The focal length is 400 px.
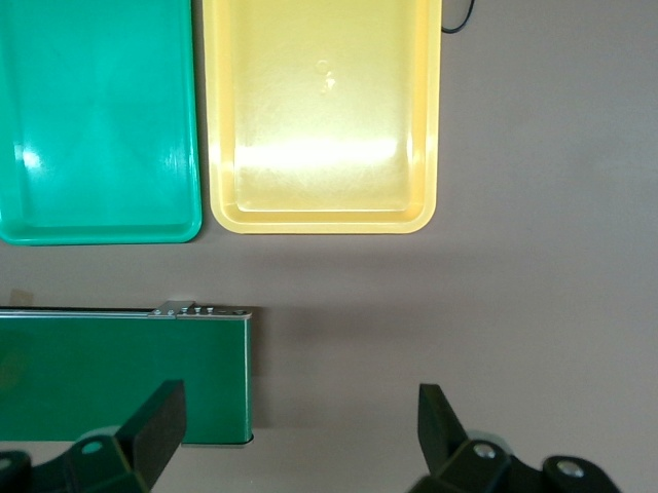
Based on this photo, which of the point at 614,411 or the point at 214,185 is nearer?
the point at 214,185

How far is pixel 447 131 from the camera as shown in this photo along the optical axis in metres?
0.48

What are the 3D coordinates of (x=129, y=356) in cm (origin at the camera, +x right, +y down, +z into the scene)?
(-22.9, 12.3, 44.7)

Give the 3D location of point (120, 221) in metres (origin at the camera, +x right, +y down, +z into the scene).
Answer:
(-0.264, -0.034, 0.495)

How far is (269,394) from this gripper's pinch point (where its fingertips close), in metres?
0.39

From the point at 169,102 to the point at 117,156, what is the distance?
93mm

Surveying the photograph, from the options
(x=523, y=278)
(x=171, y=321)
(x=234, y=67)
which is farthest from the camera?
(x=523, y=278)

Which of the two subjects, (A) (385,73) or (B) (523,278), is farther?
(B) (523,278)

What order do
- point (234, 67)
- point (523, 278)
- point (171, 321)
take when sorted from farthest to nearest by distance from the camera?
point (523, 278)
point (234, 67)
point (171, 321)

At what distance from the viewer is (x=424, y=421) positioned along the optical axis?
140 mm

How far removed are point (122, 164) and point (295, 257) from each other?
0.24 meters

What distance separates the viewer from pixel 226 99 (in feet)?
1.53

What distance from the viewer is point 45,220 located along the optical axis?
0.49 metres

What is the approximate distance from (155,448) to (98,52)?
50.7cm

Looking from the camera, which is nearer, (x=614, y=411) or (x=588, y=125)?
(x=588, y=125)

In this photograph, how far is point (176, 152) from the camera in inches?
19.05

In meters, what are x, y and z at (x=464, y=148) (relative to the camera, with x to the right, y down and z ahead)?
(0.161, -0.122, 0.483)

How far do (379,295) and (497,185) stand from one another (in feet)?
0.65

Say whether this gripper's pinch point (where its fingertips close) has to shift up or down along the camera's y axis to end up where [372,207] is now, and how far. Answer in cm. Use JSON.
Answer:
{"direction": "up", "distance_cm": 11.0}

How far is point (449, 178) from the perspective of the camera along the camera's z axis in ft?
1.60

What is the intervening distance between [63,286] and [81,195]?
0.394 feet

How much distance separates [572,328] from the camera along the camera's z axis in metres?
0.51

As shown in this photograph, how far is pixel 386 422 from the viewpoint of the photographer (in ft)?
1.74

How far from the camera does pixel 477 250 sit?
49.9cm

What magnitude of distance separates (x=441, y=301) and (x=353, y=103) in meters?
0.27

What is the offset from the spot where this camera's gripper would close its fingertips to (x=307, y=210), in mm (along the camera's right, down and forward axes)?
(-19, -107, 330)

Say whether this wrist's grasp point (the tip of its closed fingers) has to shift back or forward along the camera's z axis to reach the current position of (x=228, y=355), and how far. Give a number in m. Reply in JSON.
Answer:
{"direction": "forward", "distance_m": 0.286}
